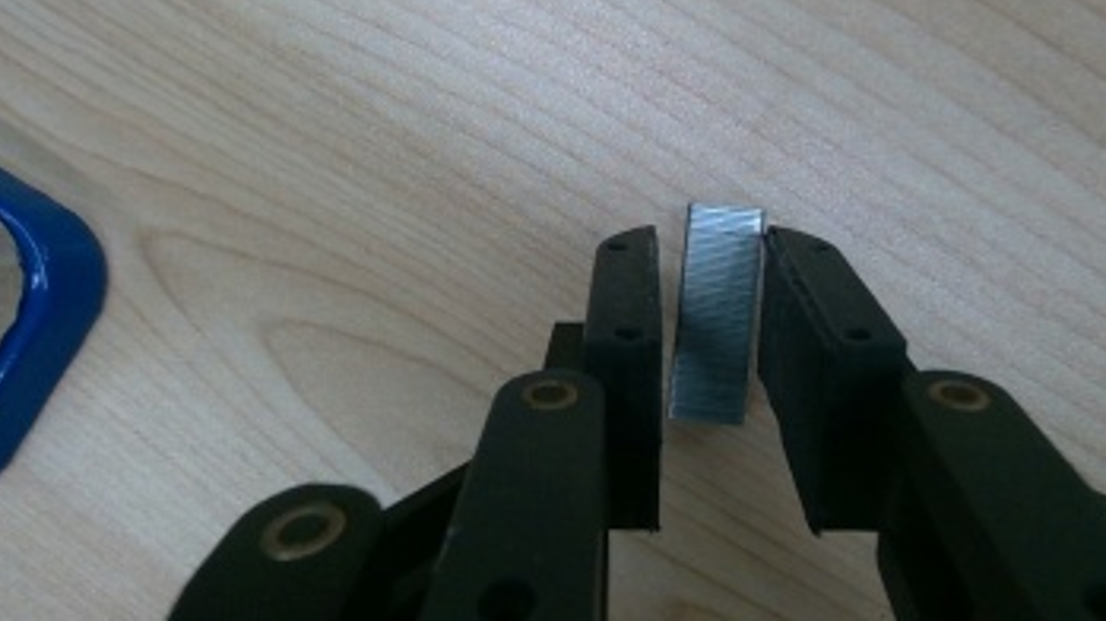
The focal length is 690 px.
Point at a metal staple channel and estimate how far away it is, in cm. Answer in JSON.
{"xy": [720, 274], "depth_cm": 9.7}
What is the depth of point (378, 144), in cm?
12.3
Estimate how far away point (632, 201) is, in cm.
12.0
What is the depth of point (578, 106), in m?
0.12
